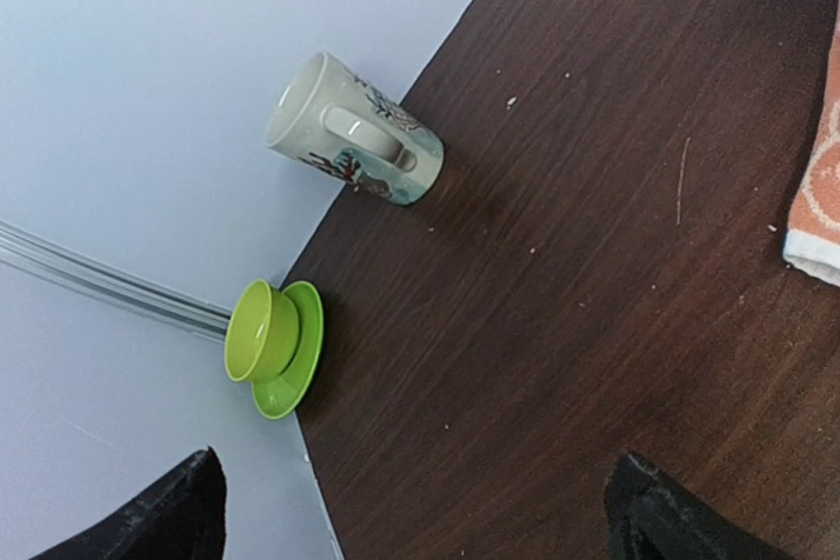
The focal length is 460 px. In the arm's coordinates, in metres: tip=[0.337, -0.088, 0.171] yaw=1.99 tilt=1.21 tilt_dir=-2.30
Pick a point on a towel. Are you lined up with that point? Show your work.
Towel: pixel (814, 221)
Where the gripper would land if it went straight down: (657, 485)
Offset right in the image ≈ 0.110 m
Offset up in the image ≈ 0.087 m
Image right, in the arm's axes = (cos(yaw), sin(yaw)) = (cos(1.99), sin(1.99)) = (-0.407, 0.913)
Image up, in the arm's axes = (-sin(yaw), cos(yaw)) = (-0.913, -0.407)
Move = offset right × image right + offset up × image up = 0.110 × (-0.407, 0.913) + 0.087 × (-0.913, -0.407) = (-0.124, 0.065) m
Target = tip + move = (0.337, -0.088) + (-0.124, 0.065) = (0.213, -0.023) m
Length of the move = √((-0.124)² + 0.065²) = 0.140 m
Lined up (within 0.02 m)? 0.140 ≥ 0.02, so no
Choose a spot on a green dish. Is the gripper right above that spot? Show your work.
Green dish: pixel (277, 396)
Where the gripper would land if it went straight down: (657, 485)
Offset right in the image ≈ -0.355 m
Offset up in the image ≈ 0.117 m
Image right, in the arm's axes = (cos(yaw), sin(yaw)) = (cos(1.99), sin(1.99)) = (-0.407, 0.913)
Image up, in the arm's axes = (-sin(yaw), cos(yaw)) = (-0.913, -0.407)
Move = offset right × image right + offset up × image up = -0.355 × (-0.407, 0.913) + 0.117 × (-0.913, -0.407) = (0.038, -0.372) m
Target = tip + move = (0.337, -0.088) + (0.038, -0.372) = (0.375, -0.460) m
Length of the move = √(0.038² + (-0.372)²) = 0.374 m
Lined up (within 0.02 m)? 0.374 ≥ 0.02, so no
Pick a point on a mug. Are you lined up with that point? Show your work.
Mug: pixel (335, 124)
Where the gripper would land if it went straight down: (657, 485)
Offset right in the image ≈ -0.113 m
Offset up in the image ≈ 0.235 m
Image right, in the arm's axes = (cos(yaw), sin(yaw)) = (cos(1.99), sin(1.99)) = (-0.407, 0.913)
Image up, in the arm's axes = (-sin(yaw), cos(yaw)) = (-0.913, -0.407)
Move = offset right × image right + offset up × image up = -0.113 × (-0.407, 0.913) + 0.235 × (-0.913, -0.407) = (-0.169, -0.199) m
Target = tip + move = (0.337, -0.088) + (-0.169, -0.199) = (0.168, -0.287) m
Length of the move = √((-0.169)² + (-0.199)²) = 0.261 m
Lined up (within 0.02 m)? 0.261 ≥ 0.02, so no
